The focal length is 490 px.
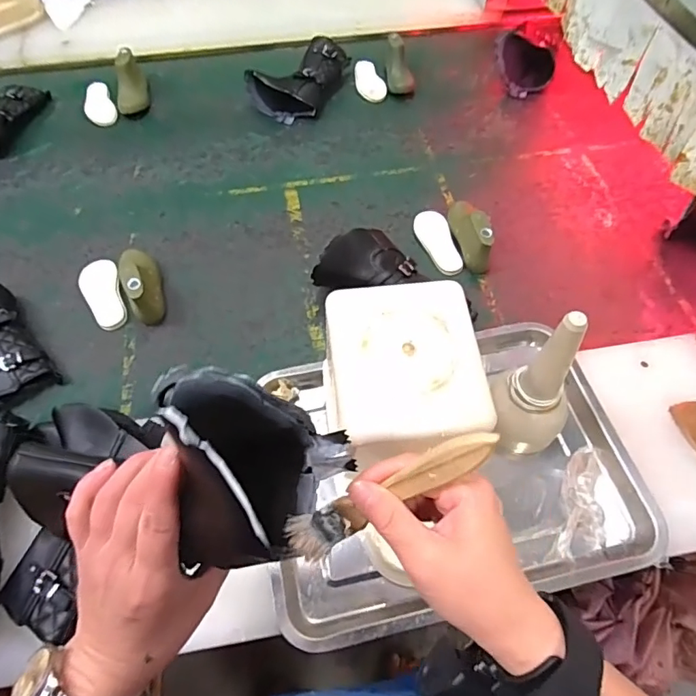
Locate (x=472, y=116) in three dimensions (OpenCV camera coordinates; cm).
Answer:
(24.1, -44.9, 95.7)

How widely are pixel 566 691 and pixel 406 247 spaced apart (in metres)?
0.638

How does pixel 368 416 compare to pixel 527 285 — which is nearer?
pixel 368 416

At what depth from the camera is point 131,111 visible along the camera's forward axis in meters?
0.959

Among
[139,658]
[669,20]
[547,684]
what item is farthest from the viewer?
[669,20]

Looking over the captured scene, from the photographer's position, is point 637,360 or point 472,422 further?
point 637,360

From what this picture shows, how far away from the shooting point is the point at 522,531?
1.657ft

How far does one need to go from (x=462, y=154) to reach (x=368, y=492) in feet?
2.574

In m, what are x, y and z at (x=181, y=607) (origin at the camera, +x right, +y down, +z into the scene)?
(-0.092, 0.143, 0.273)

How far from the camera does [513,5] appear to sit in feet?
3.518

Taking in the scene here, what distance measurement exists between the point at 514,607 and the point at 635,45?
2.539 feet

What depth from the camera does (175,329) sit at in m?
0.706

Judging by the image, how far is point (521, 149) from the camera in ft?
2.976

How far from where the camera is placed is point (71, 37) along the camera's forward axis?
1030 millimetres

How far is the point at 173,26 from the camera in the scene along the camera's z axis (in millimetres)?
1064

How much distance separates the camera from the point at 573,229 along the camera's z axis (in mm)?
796

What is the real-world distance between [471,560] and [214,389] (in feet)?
0.495

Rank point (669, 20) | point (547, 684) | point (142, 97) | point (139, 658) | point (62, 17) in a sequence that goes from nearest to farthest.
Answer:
1. point (547, 684)
2. point (139, 658)
3. point (669, 20)
4. point (142, 97)
5. point (62, 17)

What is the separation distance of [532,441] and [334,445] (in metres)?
0.326

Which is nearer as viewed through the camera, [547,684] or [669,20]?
[547,684]

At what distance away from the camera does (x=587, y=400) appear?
1.866 ft

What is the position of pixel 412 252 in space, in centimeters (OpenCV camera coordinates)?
(10.1, -15.0, 77.8)

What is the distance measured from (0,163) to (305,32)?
67.6 centimetres
